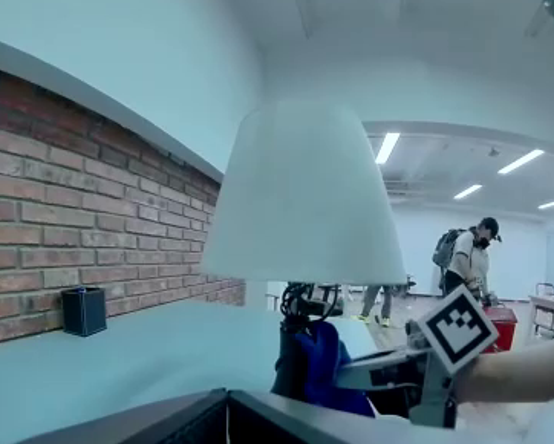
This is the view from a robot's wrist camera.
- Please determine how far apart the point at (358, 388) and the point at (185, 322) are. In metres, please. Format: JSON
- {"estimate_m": 0.591}
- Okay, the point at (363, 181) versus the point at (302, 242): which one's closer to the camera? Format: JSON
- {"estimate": "point at (302, 242)"}
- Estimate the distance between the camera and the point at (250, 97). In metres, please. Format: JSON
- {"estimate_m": 1.807}
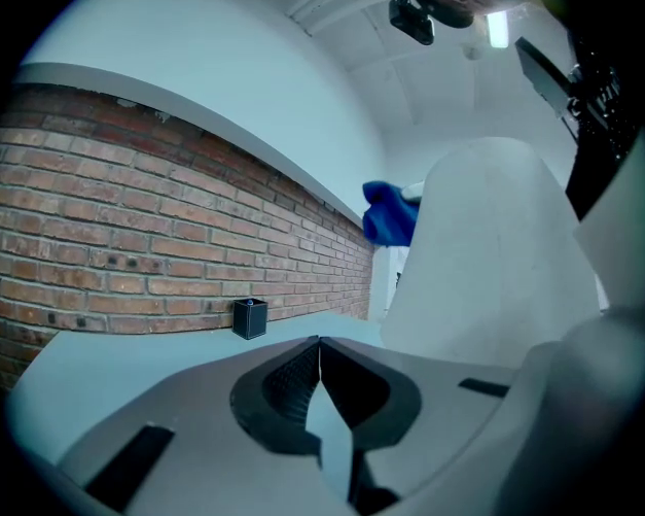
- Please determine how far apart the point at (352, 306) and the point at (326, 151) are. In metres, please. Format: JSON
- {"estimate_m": 1.202}
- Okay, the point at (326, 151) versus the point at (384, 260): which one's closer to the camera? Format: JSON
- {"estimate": "point at (326, 151)"}
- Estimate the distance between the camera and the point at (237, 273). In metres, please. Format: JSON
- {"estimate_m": 0.532}
